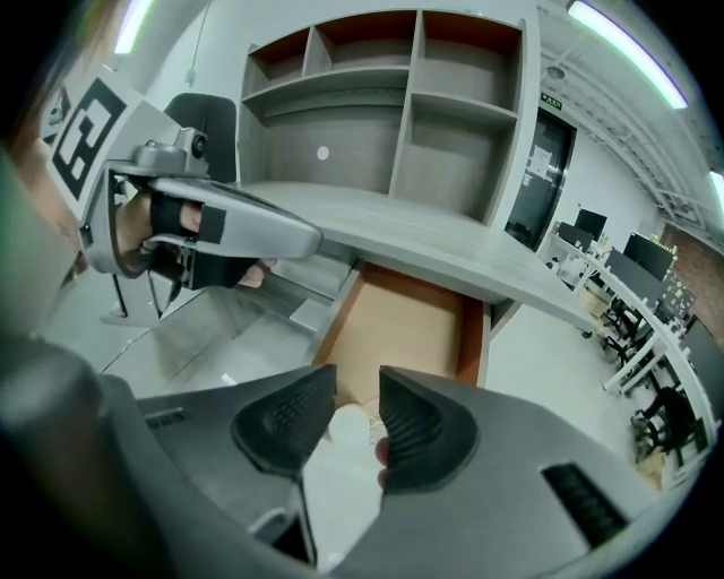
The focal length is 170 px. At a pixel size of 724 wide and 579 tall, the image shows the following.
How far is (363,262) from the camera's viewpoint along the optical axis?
239mm

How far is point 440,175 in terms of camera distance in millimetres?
423

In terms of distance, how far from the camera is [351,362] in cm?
22.0

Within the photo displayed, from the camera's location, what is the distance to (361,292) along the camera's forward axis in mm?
279

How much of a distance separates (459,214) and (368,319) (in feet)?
1.306

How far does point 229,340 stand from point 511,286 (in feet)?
3.456

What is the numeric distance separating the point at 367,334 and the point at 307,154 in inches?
26.39

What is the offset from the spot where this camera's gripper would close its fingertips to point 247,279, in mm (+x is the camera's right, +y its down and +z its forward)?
(-91, -57, 25)

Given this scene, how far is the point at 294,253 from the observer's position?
0.107 metres

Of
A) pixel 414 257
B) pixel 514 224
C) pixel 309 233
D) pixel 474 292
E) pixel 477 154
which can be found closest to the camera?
pixel 309 233

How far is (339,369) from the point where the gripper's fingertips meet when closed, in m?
0.127

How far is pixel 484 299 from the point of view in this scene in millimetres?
197

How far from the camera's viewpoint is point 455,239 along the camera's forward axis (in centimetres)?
18.7

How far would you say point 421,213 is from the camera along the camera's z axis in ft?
0.991

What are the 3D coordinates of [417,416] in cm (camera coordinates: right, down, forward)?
(2.6, 5.9, 6.3)

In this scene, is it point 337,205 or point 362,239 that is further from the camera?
point 337,205

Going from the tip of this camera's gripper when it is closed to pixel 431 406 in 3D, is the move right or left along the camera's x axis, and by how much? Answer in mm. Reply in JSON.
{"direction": "right", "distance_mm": 35}

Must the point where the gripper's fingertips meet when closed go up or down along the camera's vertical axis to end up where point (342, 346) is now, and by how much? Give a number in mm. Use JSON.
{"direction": "down", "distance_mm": 34}

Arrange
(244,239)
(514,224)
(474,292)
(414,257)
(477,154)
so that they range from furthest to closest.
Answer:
1. (514,224)
2. (477,154)
3. (474,292)
4. (414,257)
5. (244,239)

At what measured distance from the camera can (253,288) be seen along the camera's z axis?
2.345 feet

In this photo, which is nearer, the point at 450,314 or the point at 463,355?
the point at 463,355

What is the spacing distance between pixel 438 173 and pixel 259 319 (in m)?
1.032

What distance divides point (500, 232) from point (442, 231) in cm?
26.2

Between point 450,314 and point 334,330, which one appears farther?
point 450,314

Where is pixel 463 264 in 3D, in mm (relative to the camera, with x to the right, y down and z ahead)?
(86, -17, 129)

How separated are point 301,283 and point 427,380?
0.698 m

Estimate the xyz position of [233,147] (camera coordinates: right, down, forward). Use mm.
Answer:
(-591, -643, 553)
